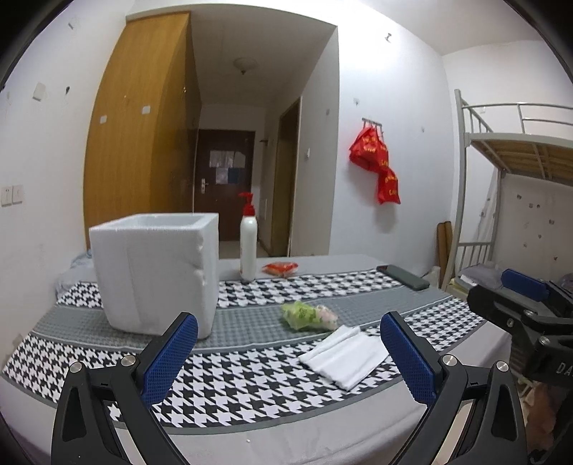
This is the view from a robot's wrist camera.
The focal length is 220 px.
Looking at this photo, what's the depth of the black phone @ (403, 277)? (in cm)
Close to 54 cm.
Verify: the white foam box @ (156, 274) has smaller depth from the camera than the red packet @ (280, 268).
Yes
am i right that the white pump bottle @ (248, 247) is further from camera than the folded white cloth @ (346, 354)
Yes
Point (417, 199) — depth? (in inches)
Close to 70 in.
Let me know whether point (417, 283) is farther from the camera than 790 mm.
No
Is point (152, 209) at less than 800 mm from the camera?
No
